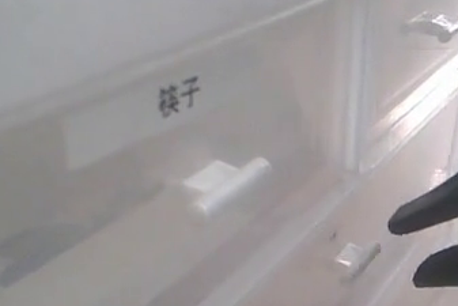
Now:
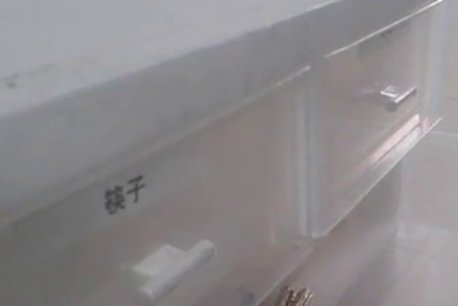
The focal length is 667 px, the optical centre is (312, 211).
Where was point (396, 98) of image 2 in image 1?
[449, 27]
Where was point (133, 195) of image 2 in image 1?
[188, 98]
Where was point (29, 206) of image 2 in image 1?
[82, 90]
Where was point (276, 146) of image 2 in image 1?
[332, 63]
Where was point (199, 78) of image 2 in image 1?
out of view
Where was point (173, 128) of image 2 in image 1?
[235, 22]
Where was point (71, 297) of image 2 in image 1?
[119, 207]
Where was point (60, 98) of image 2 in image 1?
out of view
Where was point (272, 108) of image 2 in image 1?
[331, 18]
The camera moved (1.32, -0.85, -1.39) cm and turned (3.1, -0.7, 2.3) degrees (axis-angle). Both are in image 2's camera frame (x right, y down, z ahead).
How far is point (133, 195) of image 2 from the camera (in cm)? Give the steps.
Match in image 1: (188, 98)
Lens distortion: small
With the camera's turn undone = (188, 98) rotated by (-3.1, 0.7, -2.3) degrees = (194, 140)
Parallax in x = 194 - 133 = 61 px
Pixels from centre = 194 - 312 = -118 px
Depth = (focal length * move right - pixels from centre * move ahead) / parallax = (667 * 1.32 - (-118) * (-1.39)) / 61 = (880.44 - 164.02) / 61 = 716.42 / 61 = 11.7 cm
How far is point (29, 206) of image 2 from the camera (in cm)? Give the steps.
Match in image 1: (82, 90)
Lens distortion: small
With the camera's turn undone = (82, 90) rotated by (-3.1, 0.7, -2.3) degrees = (89, 136)
Parallax in y = 136 - 206 = -70 px
Pixels from centre = 136 - 211 = -75 px
Depth = (focal length * move down - pixels from centre * move ahead) / parallax = (667 * (-0.85) - (-75) * (-1.39)) / (-70) = (-566.95 - 104.25) / (-70) = -671.2 / (-70) = 9.6 cm
